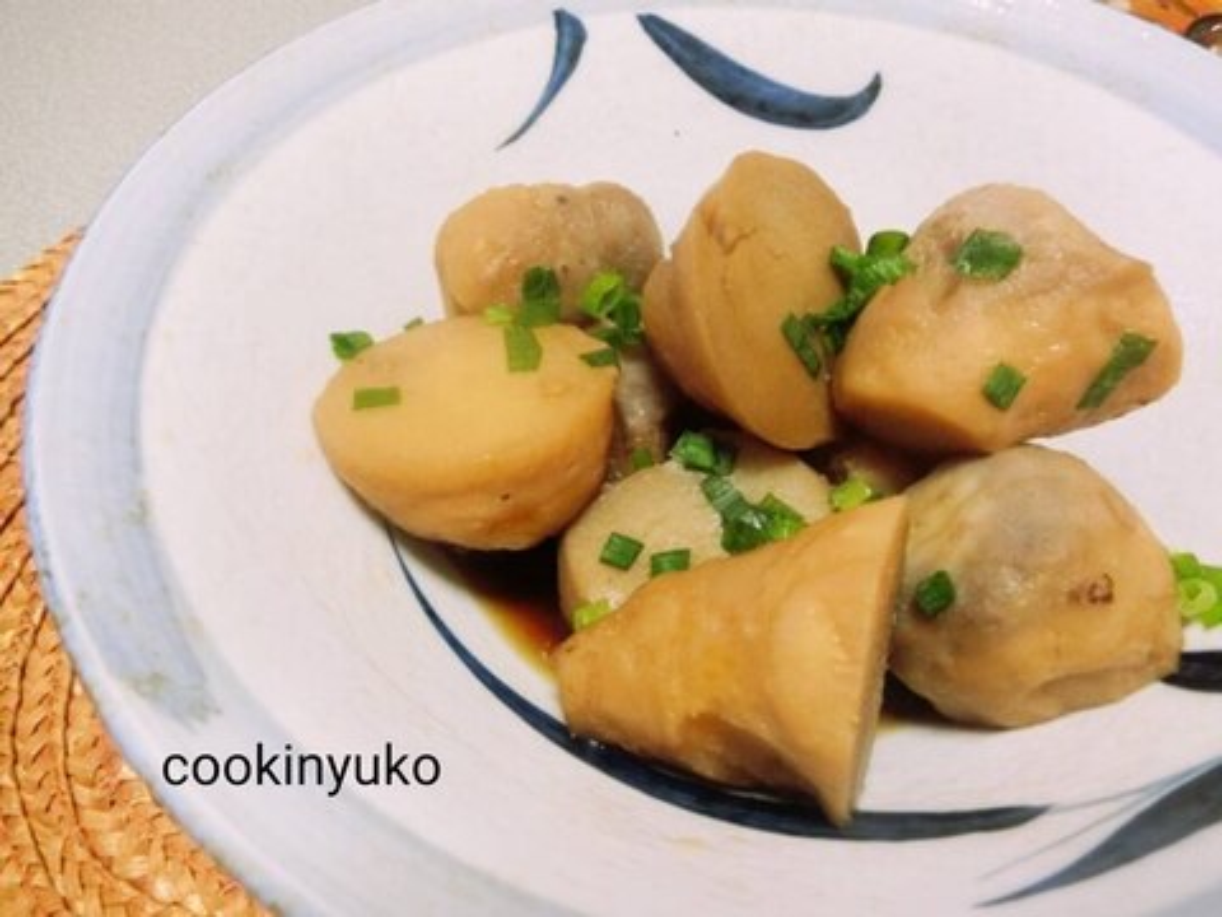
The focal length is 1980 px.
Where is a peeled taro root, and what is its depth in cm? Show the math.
Location: (752, 661)
Opposite edges: (571, 727), (889, 610)
Apparent size = √((889 - 571)² + (727 - 610)²) = 339 px
Actual size ≈ 4.6 cm
Distance = focal length × actual size / apparent size = 1980 × 4.6 / 339 = 26.9 cm
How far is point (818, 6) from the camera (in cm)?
37.3
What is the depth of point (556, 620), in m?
0.32
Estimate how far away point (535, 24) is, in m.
0.36
